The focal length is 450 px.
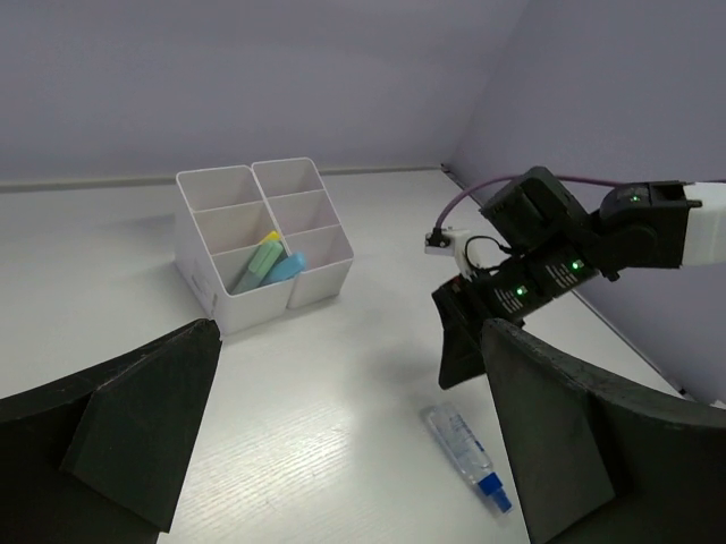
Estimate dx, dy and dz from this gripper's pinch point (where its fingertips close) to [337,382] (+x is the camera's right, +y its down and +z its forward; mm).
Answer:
(-28, 108, 381)

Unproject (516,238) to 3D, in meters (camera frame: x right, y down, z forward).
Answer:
(0.140, -0.037, 0.412)

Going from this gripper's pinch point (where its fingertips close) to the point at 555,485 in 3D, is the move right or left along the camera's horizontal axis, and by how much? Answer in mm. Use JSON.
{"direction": "right", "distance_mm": 47}

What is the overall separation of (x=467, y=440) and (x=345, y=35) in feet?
2.096

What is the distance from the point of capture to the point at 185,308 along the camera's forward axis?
536 mm

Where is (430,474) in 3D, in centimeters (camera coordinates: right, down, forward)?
(7.0, 21.4, 48.1)

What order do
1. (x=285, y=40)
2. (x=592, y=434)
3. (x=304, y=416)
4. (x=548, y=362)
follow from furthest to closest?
(x=285, y=40)
(x=304, y=416)
(x=548, y=362)
(x=592, y=434)

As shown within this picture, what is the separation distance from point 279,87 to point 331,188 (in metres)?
0.197

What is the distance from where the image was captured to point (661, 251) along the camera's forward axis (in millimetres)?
365

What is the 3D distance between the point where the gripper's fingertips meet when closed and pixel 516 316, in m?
0.327

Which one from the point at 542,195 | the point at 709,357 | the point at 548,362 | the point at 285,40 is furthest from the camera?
the point at 709,357

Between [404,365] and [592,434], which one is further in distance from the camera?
[404,365]

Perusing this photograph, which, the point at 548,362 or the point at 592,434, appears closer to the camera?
the point at 592,434

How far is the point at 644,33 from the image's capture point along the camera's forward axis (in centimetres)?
72.2

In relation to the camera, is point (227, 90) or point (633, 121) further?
point (633, 121)

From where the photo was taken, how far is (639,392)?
0.273 ft

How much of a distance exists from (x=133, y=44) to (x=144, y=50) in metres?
0.015

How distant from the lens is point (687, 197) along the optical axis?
35.3 centimetres

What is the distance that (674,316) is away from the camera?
765 millimetres

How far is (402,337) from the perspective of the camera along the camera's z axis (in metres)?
0.618

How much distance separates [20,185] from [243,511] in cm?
53.6

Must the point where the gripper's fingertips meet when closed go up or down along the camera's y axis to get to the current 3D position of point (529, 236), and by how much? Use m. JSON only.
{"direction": "up", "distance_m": 0.055}

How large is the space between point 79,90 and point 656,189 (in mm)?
675

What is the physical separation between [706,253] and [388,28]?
0.616 meters

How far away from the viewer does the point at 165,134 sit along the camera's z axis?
679 millimetres

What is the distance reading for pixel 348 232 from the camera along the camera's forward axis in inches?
29.64

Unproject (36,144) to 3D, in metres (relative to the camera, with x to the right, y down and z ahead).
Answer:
(-0.446, -0.181, 0.594)
